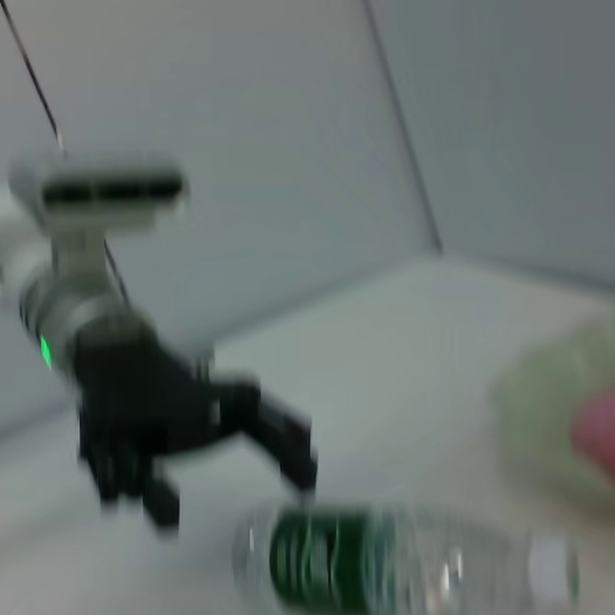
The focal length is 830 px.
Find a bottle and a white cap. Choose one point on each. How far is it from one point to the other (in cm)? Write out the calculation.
Bottle: pixel (408, 570), depth ≈ 41.6 cm
White cap: pixel (551, 553), depth ≈ 39.5 cm
Gap across the image ≈ 6.4 cm
Depth gap = 41.6 - 39.5 = 2.1 cm
Total distance = √(gap across the image² + depth gap²) = √(6.4² + 2.1²) = 6.7 cm
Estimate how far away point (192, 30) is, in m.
0.854
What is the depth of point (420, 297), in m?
0.864
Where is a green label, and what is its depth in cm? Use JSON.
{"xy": [316, 551], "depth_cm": 43.7}
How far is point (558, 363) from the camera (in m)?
0.553
